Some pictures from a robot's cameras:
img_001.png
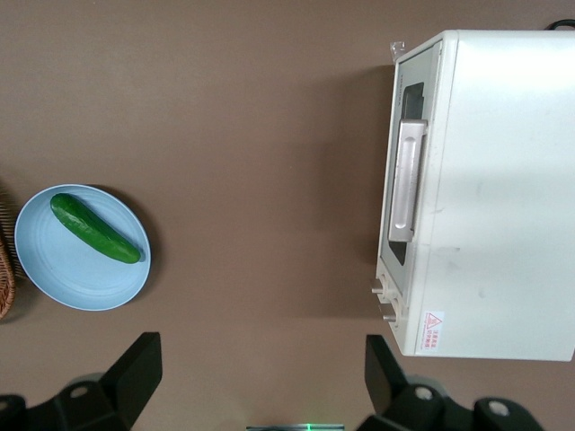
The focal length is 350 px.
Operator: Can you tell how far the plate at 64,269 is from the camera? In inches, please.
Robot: 23.7 inches
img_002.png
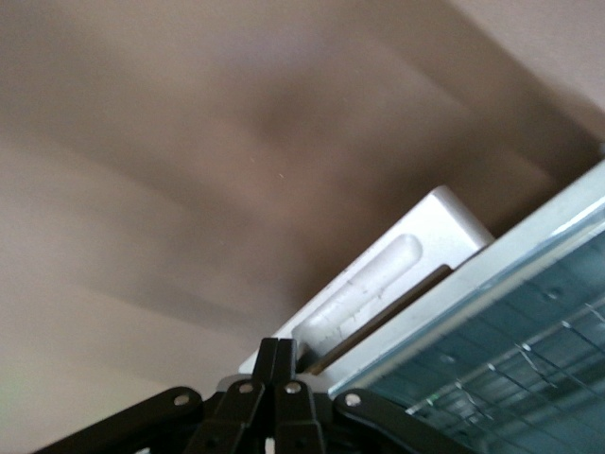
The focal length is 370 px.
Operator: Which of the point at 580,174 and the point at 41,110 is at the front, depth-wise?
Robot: the point at 41,110
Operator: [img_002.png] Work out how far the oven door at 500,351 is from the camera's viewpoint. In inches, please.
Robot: 8.5 inches
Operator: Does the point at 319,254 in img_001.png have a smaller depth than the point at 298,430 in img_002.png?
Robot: no
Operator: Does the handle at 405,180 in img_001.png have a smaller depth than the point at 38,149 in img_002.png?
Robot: no
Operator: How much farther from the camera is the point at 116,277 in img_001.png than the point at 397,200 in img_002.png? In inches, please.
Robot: 13.7 inches
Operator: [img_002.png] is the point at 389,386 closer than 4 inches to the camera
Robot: no
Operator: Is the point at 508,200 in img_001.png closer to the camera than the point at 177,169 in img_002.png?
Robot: no
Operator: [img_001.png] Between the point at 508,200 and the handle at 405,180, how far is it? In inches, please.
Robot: 4.2 inches
